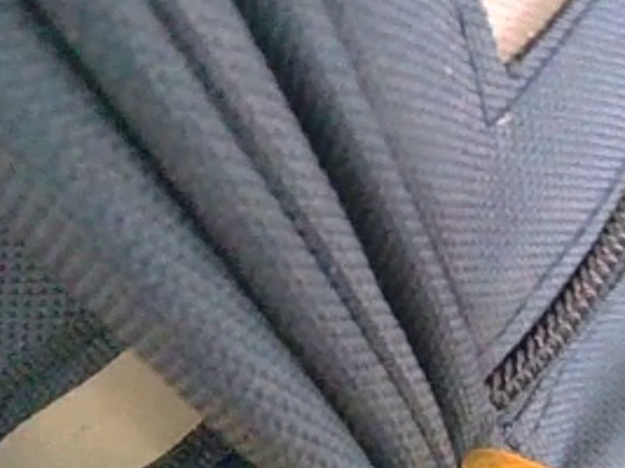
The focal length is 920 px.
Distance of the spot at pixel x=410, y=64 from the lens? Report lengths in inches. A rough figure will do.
4 in
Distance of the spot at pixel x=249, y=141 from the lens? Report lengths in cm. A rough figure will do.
7 cm
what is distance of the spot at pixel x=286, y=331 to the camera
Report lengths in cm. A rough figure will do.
7 cm
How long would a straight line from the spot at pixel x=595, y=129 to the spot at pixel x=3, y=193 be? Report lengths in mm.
72 mm
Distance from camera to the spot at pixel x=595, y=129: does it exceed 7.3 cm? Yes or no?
yes
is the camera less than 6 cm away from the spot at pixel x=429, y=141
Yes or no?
no
